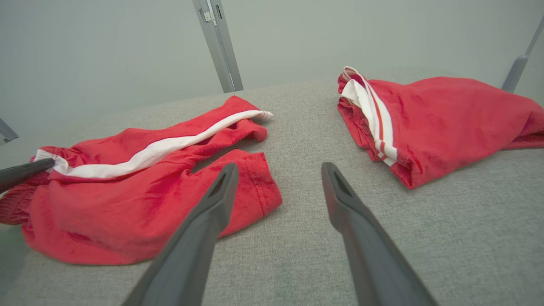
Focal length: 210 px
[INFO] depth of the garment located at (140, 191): 175 millimetres.
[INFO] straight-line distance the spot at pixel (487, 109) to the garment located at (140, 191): 346 millimetres.
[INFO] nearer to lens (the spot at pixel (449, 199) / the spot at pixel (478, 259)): The spot at pixel (478, 259).
